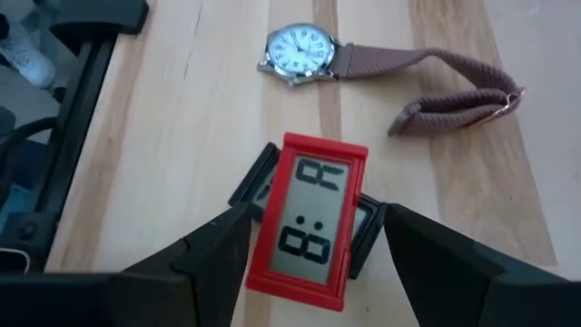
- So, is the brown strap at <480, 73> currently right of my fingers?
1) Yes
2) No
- 1
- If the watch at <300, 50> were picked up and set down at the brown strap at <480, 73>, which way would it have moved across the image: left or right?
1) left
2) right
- 2
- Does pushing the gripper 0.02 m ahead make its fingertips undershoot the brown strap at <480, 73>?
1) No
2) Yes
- 2
